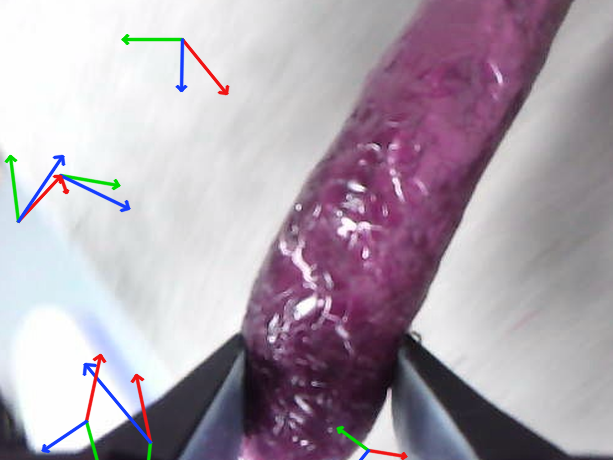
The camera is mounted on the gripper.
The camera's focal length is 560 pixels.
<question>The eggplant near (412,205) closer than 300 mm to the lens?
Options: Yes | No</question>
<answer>Yes</answer>
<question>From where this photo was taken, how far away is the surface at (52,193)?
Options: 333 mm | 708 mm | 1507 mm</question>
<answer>333 mm</answer>
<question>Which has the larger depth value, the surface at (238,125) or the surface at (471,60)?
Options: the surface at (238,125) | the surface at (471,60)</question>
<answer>the surface at (238,125)</answer>
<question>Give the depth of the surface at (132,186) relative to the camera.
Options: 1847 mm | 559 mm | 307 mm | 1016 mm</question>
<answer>307 mm</answer>
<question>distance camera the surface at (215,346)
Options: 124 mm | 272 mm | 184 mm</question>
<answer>272 mm</answer>
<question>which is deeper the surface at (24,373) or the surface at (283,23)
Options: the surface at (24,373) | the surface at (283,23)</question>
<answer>the surface at (24,373)</answer>
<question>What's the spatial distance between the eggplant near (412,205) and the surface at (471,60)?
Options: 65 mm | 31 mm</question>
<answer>31 mm</answer>
